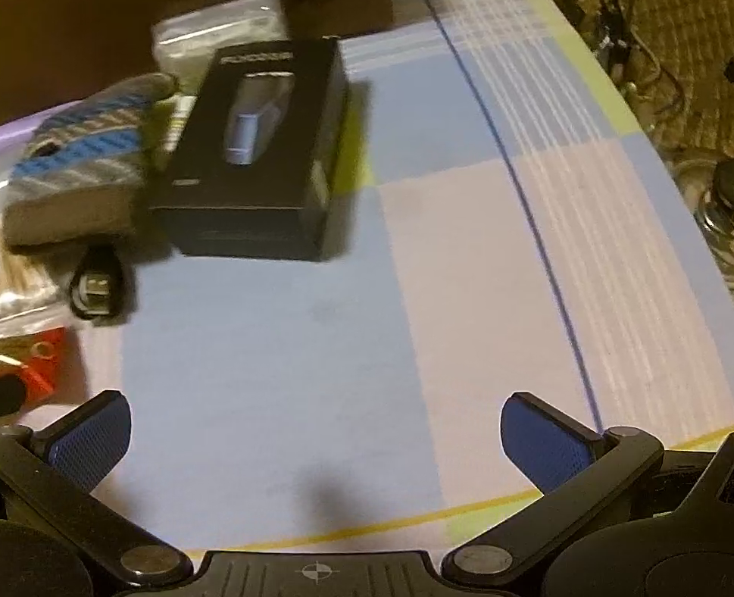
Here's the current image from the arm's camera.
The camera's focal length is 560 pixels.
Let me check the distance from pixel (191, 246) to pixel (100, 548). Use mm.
247 mm

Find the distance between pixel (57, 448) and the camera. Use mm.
91 mm

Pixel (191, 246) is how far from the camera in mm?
290 mm

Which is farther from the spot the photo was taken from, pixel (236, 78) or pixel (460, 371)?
Pixel (236, 78)

